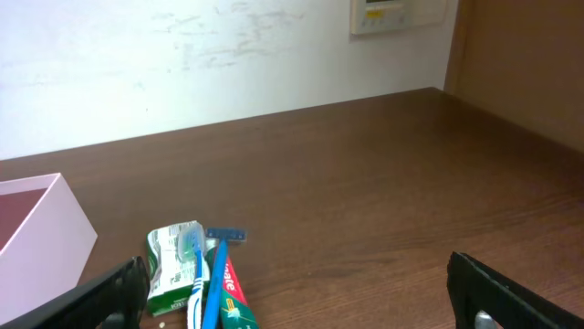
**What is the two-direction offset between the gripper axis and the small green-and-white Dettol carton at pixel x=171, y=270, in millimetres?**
Shift 109 mm to the left and 129 mm down.

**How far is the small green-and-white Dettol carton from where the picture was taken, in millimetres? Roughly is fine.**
269 mm, roughly.

